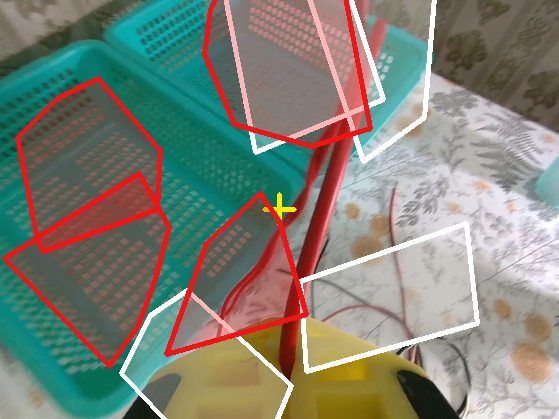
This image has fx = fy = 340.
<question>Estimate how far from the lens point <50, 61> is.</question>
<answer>15.4 inches</answer>
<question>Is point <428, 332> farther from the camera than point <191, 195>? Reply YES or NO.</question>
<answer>NO</answer>
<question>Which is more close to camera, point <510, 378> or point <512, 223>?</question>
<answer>point <510, 378></answer>
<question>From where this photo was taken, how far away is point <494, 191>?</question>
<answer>18.1 inches</answer>
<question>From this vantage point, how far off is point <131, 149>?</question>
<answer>18.2 inches</answer>
